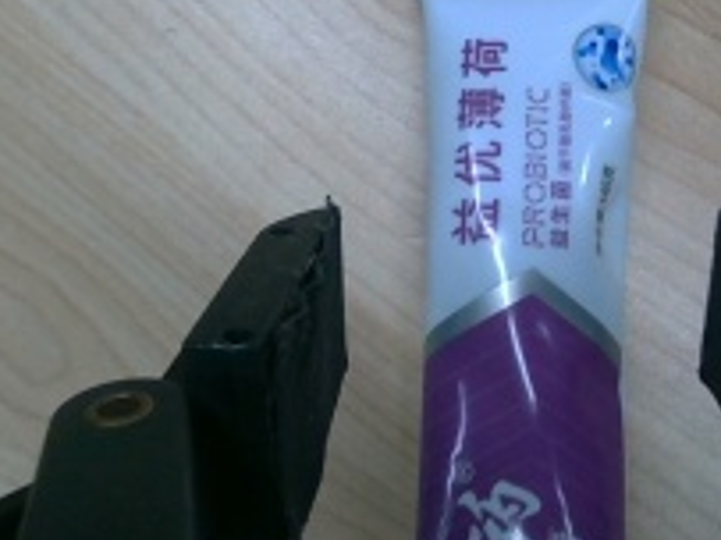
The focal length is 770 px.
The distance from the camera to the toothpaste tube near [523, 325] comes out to 12 cm.
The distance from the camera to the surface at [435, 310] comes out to 13 cm.
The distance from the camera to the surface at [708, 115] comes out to 15 cm.
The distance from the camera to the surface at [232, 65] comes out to 16 cm.
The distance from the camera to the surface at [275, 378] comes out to 7 cm.
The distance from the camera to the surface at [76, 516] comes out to 6 cm.
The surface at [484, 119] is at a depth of 13 cm.
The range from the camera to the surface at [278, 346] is 7 cm.
